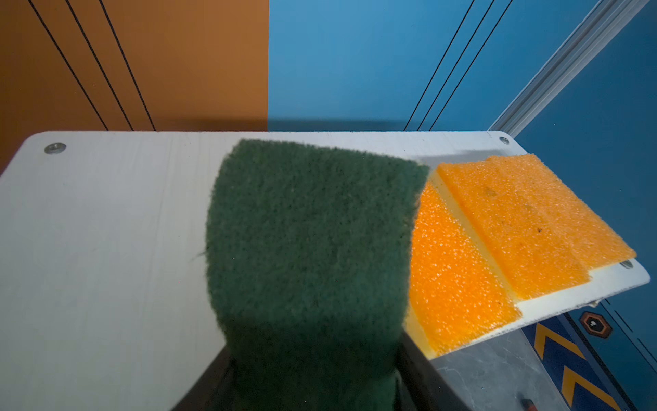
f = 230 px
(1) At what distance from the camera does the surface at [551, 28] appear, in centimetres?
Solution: 43.4 centimetres
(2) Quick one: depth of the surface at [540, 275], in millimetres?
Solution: 161 millimetres
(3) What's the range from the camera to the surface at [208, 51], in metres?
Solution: 0.347 metres
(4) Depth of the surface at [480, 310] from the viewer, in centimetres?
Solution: 13.8 centimetres
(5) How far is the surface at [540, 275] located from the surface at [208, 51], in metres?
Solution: 0.454 metres
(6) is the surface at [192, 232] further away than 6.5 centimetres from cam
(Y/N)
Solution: Y
